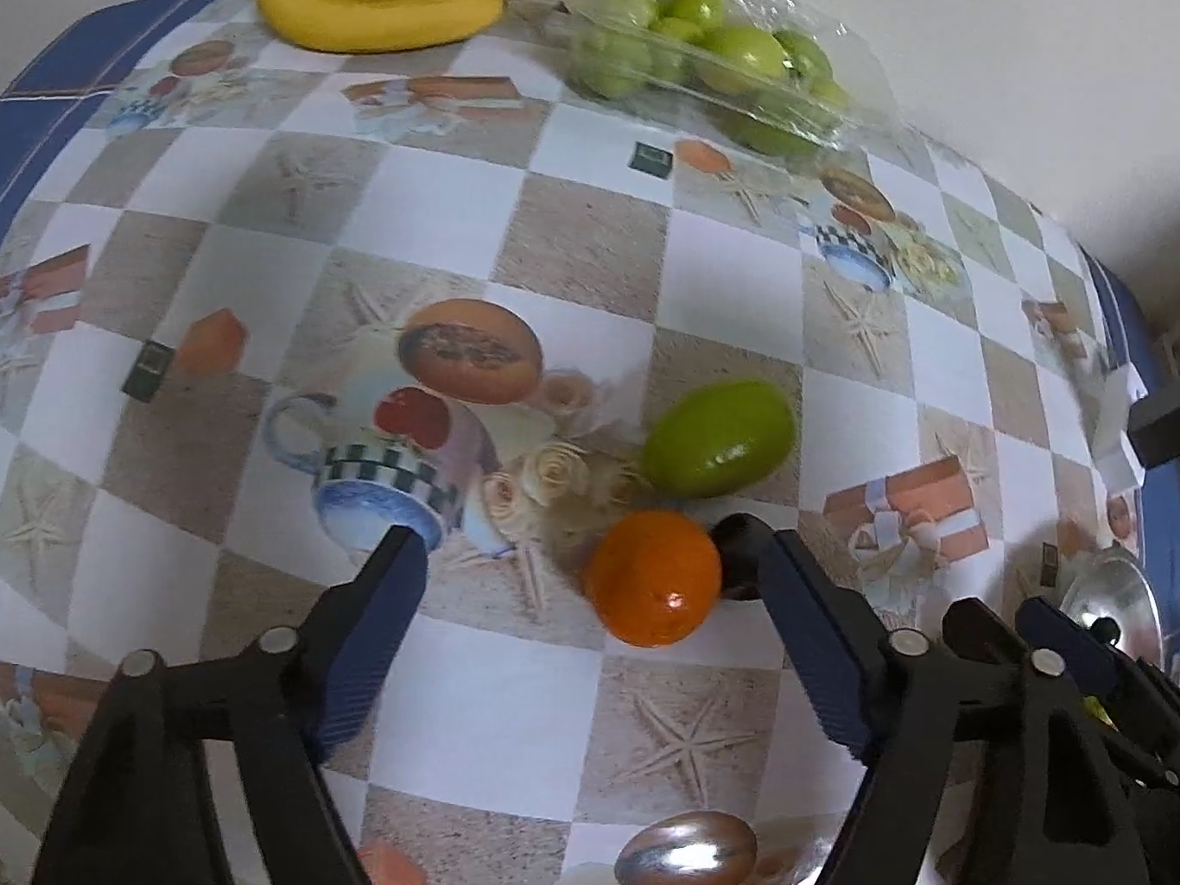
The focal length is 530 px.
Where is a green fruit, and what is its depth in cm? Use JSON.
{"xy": [725, 434], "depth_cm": 15.7}
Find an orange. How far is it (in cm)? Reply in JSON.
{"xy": [653, 578], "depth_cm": 13.2}
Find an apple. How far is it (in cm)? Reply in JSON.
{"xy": [749, 48], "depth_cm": 22.9}
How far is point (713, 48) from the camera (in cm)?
23.0
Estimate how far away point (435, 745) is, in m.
0.133
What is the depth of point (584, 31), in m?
0.222
